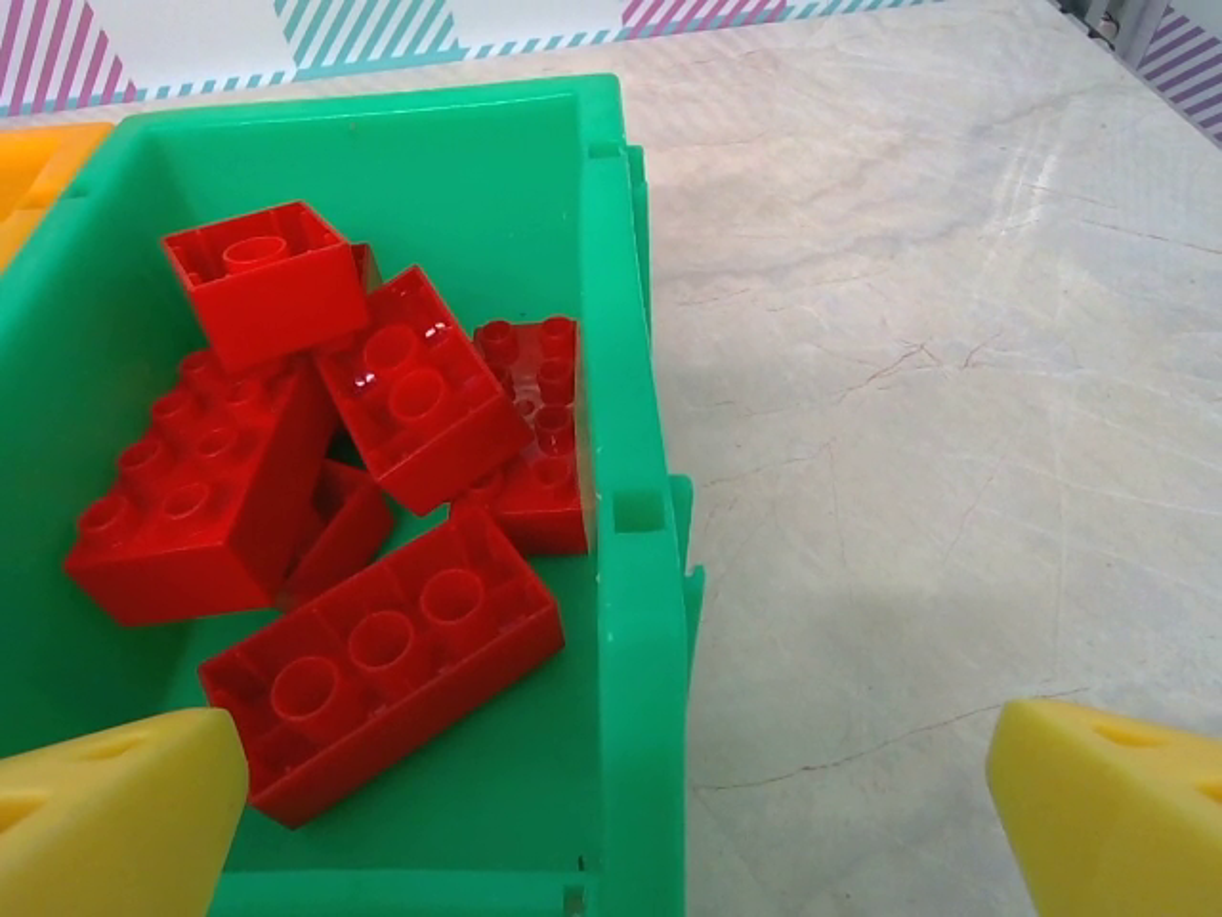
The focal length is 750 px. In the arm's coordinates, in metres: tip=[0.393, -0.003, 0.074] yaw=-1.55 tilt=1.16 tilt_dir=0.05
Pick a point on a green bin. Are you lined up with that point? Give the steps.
Green bin: pixel (640, 575)
Going straight down, the gripper lands at: (614, 744)
Gap right in the picture ≈ 0.004 m
Gap up in the picture ≈ 0.016 m
Picture right, in the arm's axes = (cos(yaw), sin(yaw)) = (cos(-1.55), sin(-1.55)) = (0.021, -1.000)
Picture up, in the arm's axes = (-sin(yaw), cos(yaw)) = (1.000, 0.021)
Move = gap right × picture right + gap up × picture up = 0.004 × (0.021, -1.000) + 0.016 × (1.000, 0.021) = (0.016, -0.004) m
New position = tip + move = (0.393, -0.003) + (0.016, -0.004) = (0.409, -0.007) m
Length of the move = √(0.016² + (-0.004)²) = 0.016 m
Lined up (within 0.02 m)? 0.016 < 0.02, so yes
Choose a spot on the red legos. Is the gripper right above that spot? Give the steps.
Red legos: pixel (384, 409)
Going straight down, the gripper lands at: (614, 744)
Gap right in the picture ≈ -0.049 m
Gap up in the picture ≈ 0.079 m
Picture right, in the arm's axes = (cos(yaw), sin(yaw)) = (cos(-1.55), sin(-1.55)) = (0.021, -1.000)
Picture up, in the arm's axes = (-sin(yaw), cos(yaw)) = (1.000, 0.021)
Move = gap right × picture right + gap up × picture up = -0.049 × (0.021, -1.000) + 0.079 × (1.000, 0.021) = (0.078, 0.051) m
New position = tip + move = (0.393, -0.003) + (0.078, 0.051) = (0.471, 0.048) m
Length of the move = √(0.078² + 0.051²) = 0.093 m
Lined up (within 0.02 m)? 0.093 ≥ 0.02, so no
